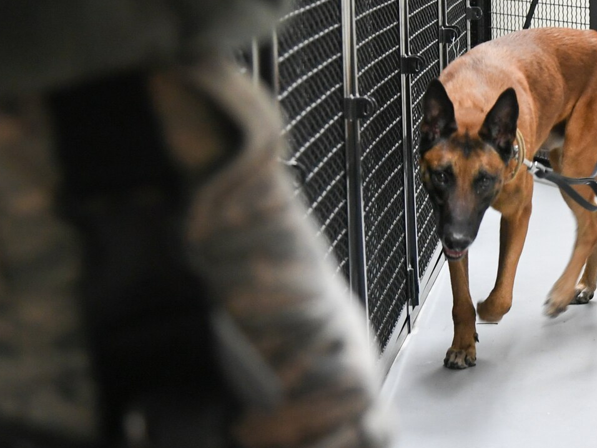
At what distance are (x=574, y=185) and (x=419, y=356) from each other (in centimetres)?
88

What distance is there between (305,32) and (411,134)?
1.63 metres

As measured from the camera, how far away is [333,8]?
2.77 m

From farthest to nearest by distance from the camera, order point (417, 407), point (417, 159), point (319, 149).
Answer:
point (417, 159) → point (417, 407) → point (319, 149)

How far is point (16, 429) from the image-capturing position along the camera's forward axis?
0.84 meters

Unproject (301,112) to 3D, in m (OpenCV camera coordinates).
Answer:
(0.01, -0.23, 2.43)

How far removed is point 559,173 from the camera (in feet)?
14.1

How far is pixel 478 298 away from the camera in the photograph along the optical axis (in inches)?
170

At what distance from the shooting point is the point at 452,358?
3663mm

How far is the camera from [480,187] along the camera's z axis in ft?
11.6

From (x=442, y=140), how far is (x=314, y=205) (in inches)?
44.4

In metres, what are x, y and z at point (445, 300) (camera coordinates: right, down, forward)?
(0.55, 0.28, 4.42)

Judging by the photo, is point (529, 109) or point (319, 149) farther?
point (529, 109)

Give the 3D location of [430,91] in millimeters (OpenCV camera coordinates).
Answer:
(387, -388, 3486)

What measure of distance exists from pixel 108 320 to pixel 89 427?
0.27 feet

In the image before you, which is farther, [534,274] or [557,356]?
[534,274]

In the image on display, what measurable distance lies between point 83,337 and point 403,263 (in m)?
3.16

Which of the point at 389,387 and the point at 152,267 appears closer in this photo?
the point at 152,267

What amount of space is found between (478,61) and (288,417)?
10.7 feet

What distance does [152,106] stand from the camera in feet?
2.68

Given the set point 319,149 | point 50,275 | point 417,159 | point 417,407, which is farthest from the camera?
point 417,159

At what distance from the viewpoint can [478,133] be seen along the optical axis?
353 cm

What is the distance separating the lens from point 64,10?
0.78 meters
